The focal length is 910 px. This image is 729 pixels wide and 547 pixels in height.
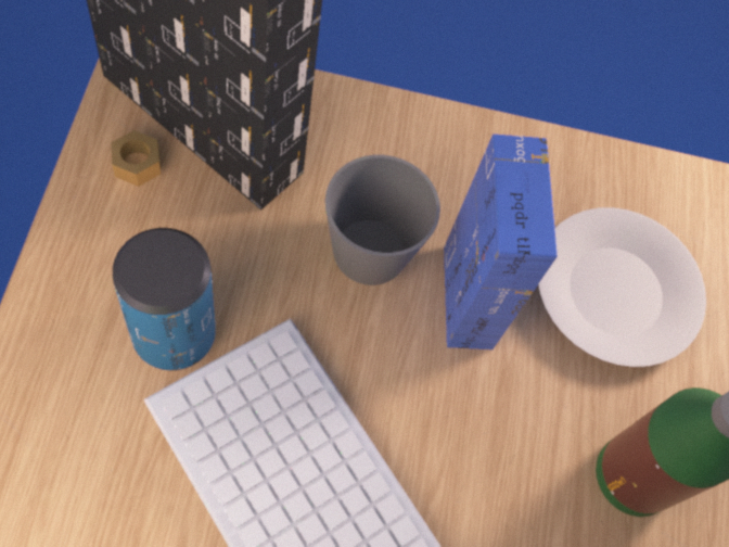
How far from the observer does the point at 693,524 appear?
28.05 inches

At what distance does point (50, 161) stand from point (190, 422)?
40.59 inches

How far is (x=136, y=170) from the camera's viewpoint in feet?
2.512

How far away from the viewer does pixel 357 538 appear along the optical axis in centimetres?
66.1

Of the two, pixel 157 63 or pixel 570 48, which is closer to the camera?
pixel 157 63

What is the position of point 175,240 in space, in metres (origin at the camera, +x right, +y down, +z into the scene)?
(-0.131, -0.023, 0.630)

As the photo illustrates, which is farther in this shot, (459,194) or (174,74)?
(459,194)

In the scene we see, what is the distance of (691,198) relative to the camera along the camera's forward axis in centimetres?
84.7

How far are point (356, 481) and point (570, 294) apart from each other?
0.251 meters

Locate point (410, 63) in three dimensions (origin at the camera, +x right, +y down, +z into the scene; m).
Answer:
(0.090, -0.408, 1.762)

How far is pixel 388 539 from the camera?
0.663m

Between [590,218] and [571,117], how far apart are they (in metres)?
1.002

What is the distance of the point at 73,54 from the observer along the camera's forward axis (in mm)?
1677

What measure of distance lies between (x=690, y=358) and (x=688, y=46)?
1.282 meters

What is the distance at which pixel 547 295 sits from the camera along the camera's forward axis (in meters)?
0.765

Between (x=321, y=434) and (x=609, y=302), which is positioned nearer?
(x=321, y=434)

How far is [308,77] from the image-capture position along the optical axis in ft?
2.219
